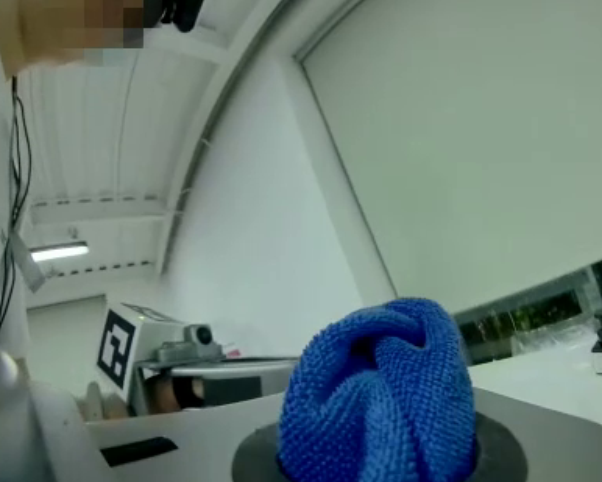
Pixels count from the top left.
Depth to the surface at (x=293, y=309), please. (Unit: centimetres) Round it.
109
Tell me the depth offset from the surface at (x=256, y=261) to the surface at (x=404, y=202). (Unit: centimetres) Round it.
-53
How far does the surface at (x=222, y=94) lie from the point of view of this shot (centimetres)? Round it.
165
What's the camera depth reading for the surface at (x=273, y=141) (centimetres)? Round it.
118
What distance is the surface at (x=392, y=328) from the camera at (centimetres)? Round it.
7
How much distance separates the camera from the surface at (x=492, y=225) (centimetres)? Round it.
57
